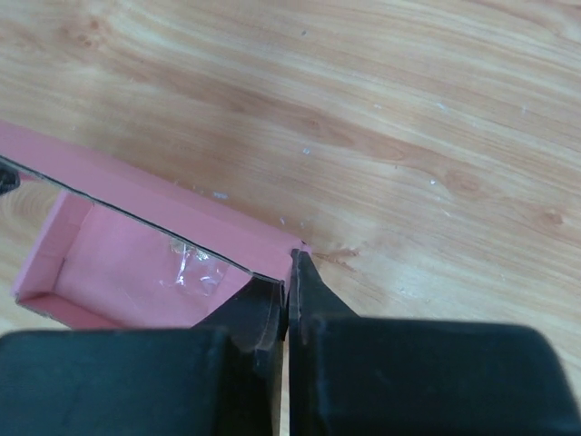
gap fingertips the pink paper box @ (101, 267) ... 13 centimeters
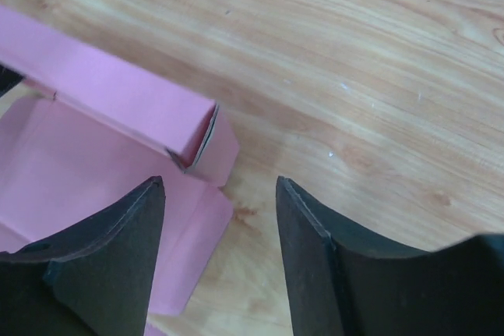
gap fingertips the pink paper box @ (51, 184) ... 12 centimeters
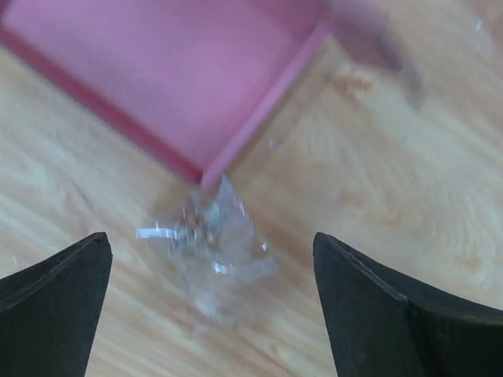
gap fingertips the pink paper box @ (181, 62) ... 8 centimeters
